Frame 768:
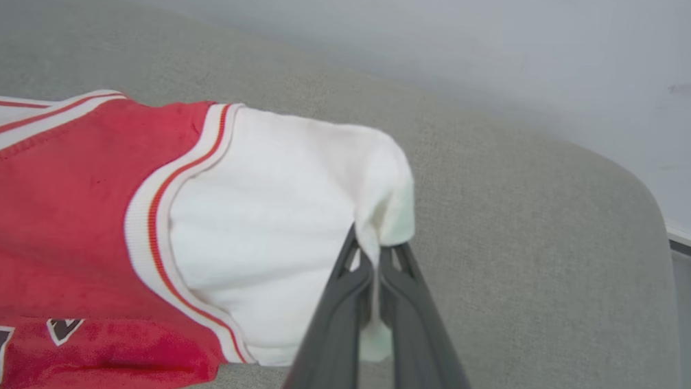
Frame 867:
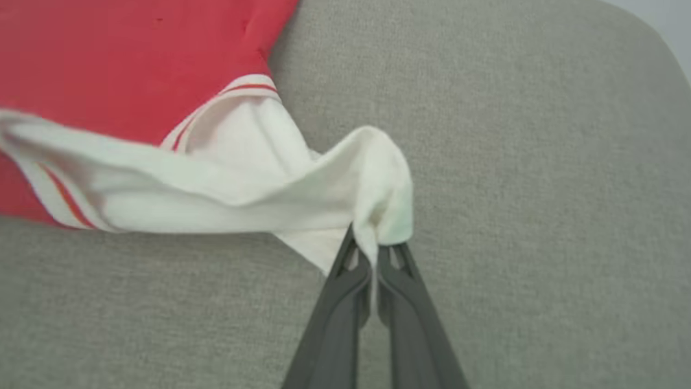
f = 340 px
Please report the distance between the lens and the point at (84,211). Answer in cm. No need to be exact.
~16 cm
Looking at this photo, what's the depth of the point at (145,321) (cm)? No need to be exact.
~15 cm
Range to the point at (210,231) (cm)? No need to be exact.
~15 cm
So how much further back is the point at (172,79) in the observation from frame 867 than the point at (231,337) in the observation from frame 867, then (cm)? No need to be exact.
~5 cm
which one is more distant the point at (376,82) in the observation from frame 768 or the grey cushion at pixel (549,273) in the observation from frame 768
the point at (376,82) in the observation from frame 768
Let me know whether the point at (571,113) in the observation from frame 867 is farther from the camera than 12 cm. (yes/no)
yes
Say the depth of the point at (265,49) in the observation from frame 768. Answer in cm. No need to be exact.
~37 cm
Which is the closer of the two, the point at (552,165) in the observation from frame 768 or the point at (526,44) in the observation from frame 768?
the point at (552,165) in the observation from frame 768
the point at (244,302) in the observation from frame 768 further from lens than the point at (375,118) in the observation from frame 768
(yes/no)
no
